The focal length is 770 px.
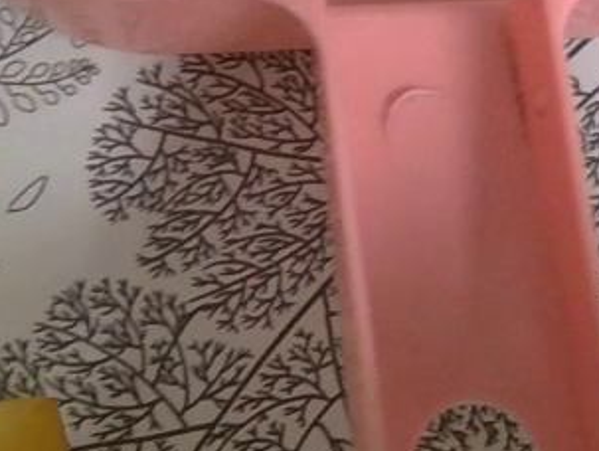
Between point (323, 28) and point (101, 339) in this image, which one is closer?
point (323, 28)

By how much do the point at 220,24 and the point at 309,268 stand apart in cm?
3.7

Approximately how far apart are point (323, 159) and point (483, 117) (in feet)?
0.10

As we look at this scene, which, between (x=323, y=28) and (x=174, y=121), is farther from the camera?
(x=174, y=121)

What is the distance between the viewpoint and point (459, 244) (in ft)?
0.27

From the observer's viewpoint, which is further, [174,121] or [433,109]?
[174,121]

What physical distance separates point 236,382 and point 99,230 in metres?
0.03

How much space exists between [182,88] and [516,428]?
6.9 cm

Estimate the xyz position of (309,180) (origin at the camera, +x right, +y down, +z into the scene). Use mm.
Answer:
(2, -7, 112)

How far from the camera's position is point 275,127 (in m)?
0.11

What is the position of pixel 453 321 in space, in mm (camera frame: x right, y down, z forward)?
(16, 10, 81)

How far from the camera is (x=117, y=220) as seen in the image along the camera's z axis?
11.0cm

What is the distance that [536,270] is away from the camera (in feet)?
0.27

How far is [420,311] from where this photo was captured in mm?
80

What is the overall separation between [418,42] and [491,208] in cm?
2.1

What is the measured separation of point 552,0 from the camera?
0.08 m

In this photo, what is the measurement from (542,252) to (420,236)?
14 millimetres

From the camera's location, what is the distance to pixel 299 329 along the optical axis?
0.363 ft

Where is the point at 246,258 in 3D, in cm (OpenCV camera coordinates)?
(-0.7, 0.4, 11.1)

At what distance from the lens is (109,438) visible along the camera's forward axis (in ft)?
0.36

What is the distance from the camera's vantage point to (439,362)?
80 mm
